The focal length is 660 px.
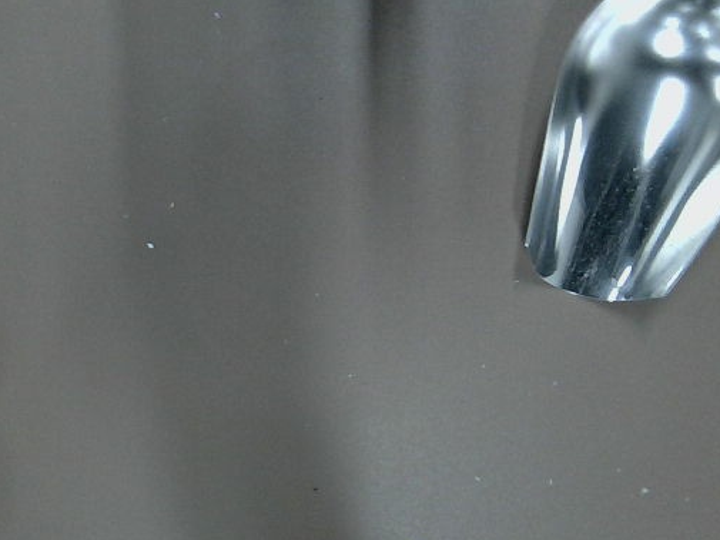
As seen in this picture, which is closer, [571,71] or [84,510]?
[571,71]

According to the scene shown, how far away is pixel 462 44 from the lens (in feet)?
1.05

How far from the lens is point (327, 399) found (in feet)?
1.08

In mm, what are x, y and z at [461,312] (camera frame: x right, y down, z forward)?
(50, 21, 326)

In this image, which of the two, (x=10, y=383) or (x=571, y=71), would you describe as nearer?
(x=571, y=71)

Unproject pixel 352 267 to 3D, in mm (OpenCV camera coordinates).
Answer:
(-4, -1, 326)

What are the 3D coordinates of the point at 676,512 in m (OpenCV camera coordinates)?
(0.157, 0.120, 0.327)

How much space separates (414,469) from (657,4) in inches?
9.47

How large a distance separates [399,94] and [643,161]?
0.12 m

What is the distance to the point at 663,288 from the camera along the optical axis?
1.027 feet

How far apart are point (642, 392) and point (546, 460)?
57mm

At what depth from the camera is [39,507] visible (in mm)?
333

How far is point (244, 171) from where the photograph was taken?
12.79 inches

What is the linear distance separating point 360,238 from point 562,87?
115 mm

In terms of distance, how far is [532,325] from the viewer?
0.33 metres

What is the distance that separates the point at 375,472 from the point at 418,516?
31 millimetres

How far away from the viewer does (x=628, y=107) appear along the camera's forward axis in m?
0.30

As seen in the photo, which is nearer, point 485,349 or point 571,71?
point 571,71

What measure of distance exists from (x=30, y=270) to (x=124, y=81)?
0.11 metres

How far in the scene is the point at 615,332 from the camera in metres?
0.33

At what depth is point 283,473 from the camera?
0.33 meters
